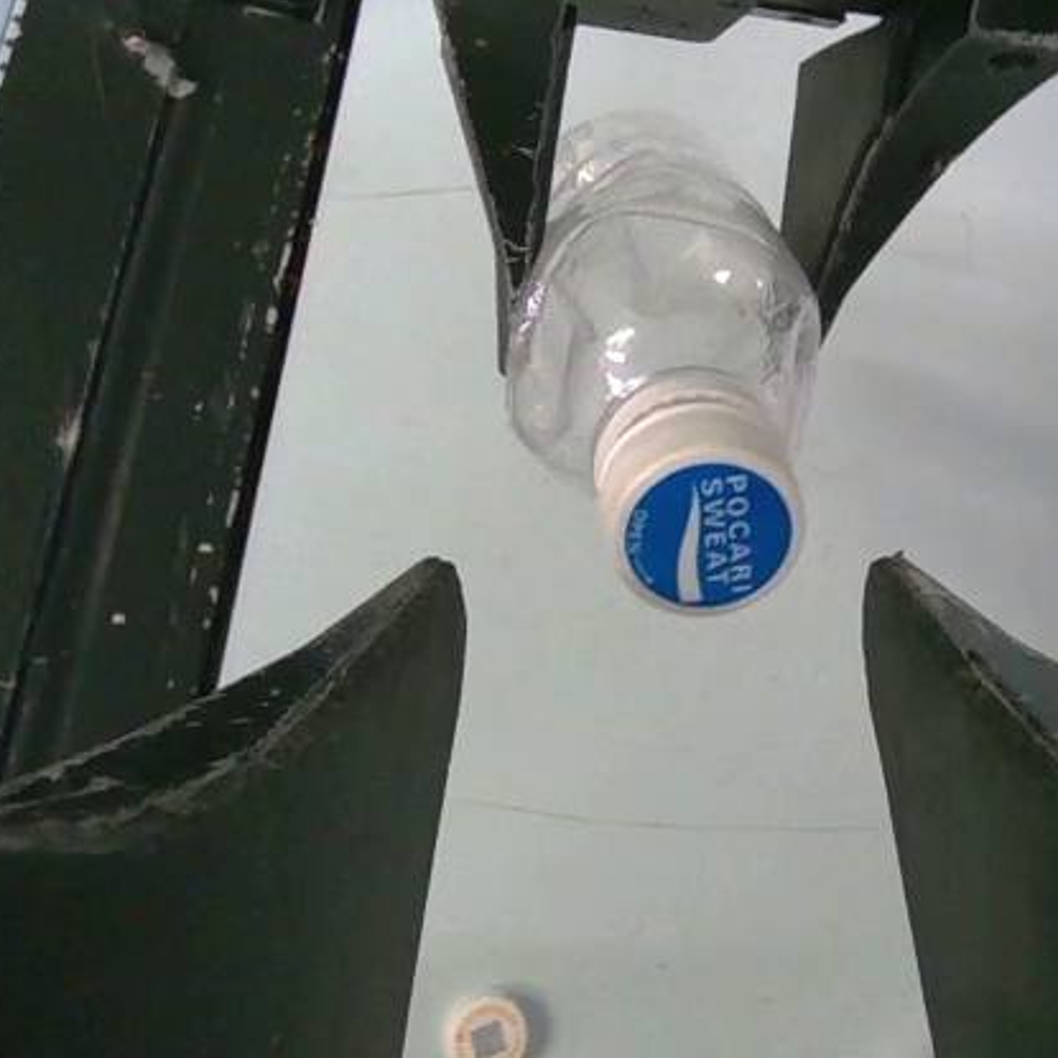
Vertical direction in the photo, the bottle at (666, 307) to the round blue label: down.
to get centred horizontally in the frame, the round blue label needs to go left.
